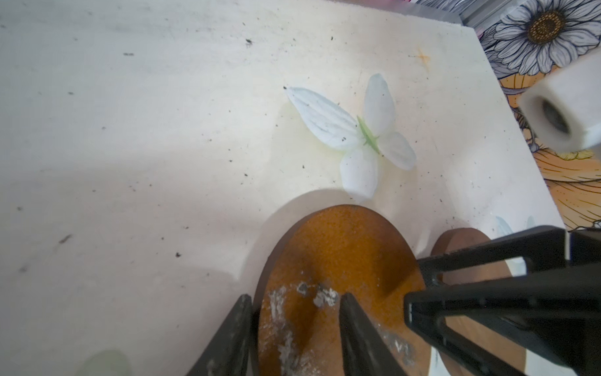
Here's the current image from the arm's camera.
Query: Camera-wise, the surface at column 509, row 145 or the surface at column 365, row 94, which is closer?
Result: The surface at column 365, row 94 is in front.
Query: Calculate the distance from the surface at column 47, row 354 to the surface at column 233, row 236.
Result: My estimate is 2.5 in.
Query: Need depth of the surface at column 211, row 210 from the camera.
Result: It's about 4.0 in away.
Query: From this vantage point, how far off is the surface at column 126, row 178?
Result: 3.5 in.
Query: Tell me the distance from the camera to the surface at column 233, row 236.
Result: Around 4.1 in.
Query: Along the viewing direction, how far away is the surface at column 47, row 354?
Result: Looks like 2.7 in.
Query: What's the distance to the surface at column 134, row 360 from the camera position?
Result: Close to 3.1 in.
